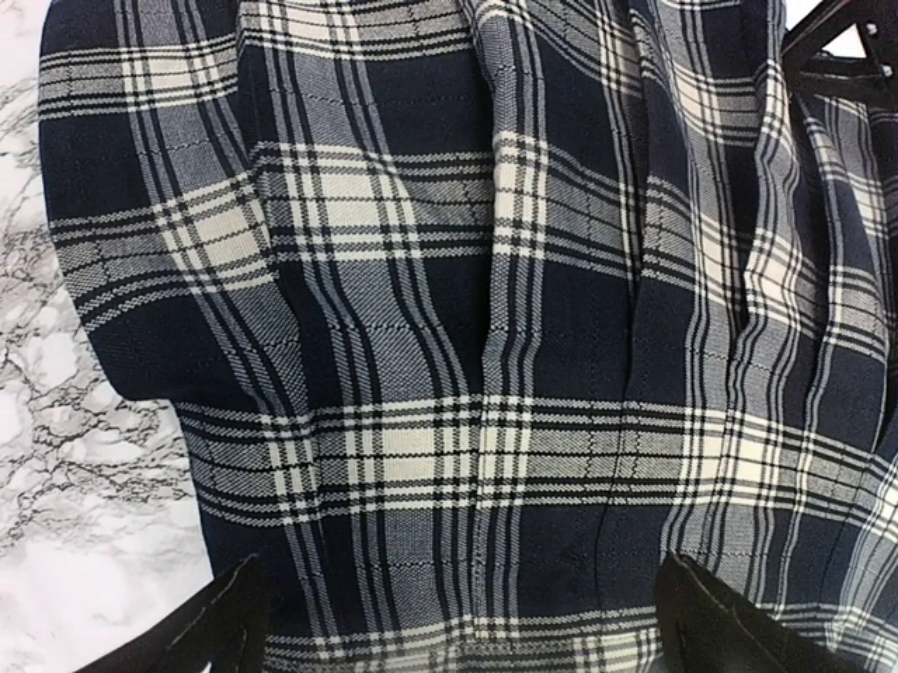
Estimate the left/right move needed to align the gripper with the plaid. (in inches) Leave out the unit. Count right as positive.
0.5
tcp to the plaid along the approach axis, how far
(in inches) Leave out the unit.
2.9
